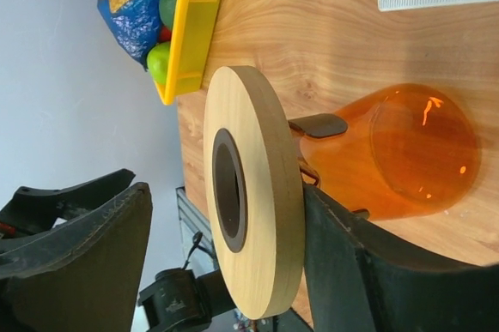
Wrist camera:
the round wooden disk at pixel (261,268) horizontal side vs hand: Right
